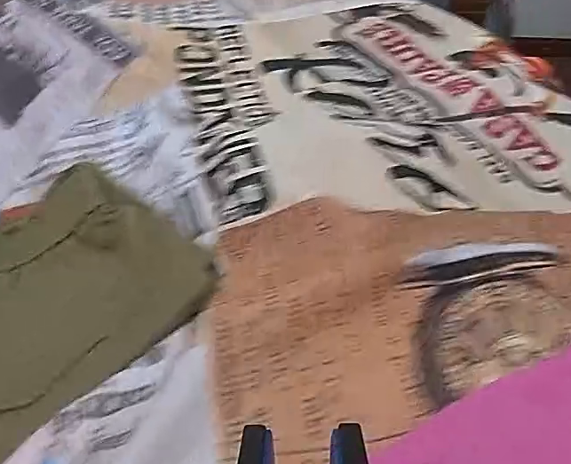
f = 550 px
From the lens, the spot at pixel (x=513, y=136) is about 430mm away.
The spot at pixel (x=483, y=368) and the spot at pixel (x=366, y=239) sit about 92mm from each other.
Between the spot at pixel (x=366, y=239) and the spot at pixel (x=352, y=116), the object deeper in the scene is the spot at pixel (x=352, y=116).
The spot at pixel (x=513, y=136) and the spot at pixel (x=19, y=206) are 416mm apart.
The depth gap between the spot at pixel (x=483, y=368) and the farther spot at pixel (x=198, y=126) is 206mm.
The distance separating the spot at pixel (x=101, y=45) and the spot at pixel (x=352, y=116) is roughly 256mm.
